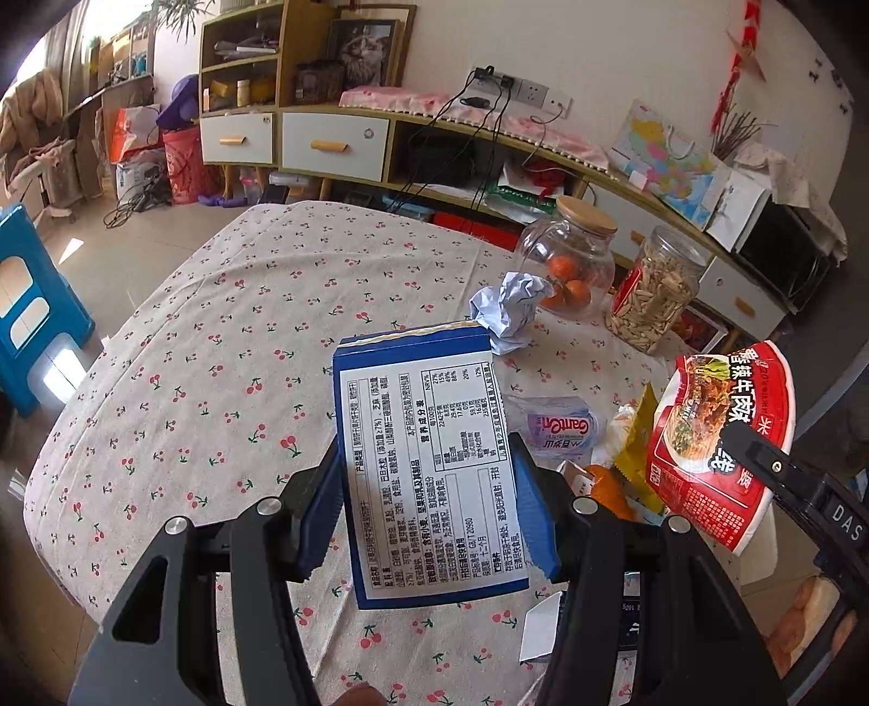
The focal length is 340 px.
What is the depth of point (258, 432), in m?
0.24
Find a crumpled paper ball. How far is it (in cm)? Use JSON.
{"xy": [508, 313], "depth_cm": 30.2}
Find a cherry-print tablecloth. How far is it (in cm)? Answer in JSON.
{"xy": [180, 391], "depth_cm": 24.0}
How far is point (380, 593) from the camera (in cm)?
9.1
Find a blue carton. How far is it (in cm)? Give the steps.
Position in the image: (427, 467)
Edges: (346, 478), (512, 454)
Apparent span = √((512 - 346)² + (478 - 454)²) = 168 px
Actual span ≈ 5.6 cm
Depth = focal length × actual span / apparent span = 340 × 5.6 / 168 = 11.3 cm
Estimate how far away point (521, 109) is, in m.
0.85
